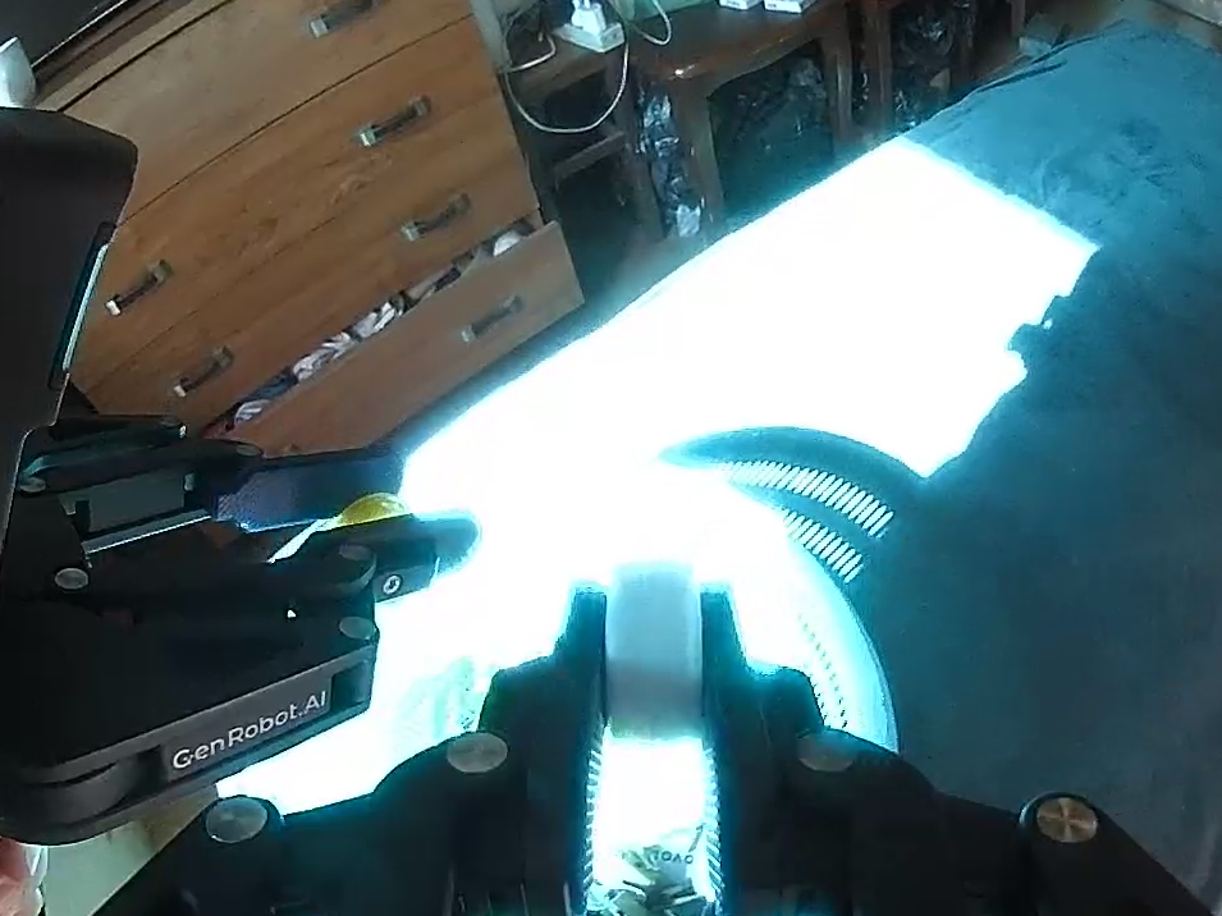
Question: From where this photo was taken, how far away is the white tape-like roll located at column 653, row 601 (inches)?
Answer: 4 inches

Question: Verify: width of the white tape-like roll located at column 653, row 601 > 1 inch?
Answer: nope

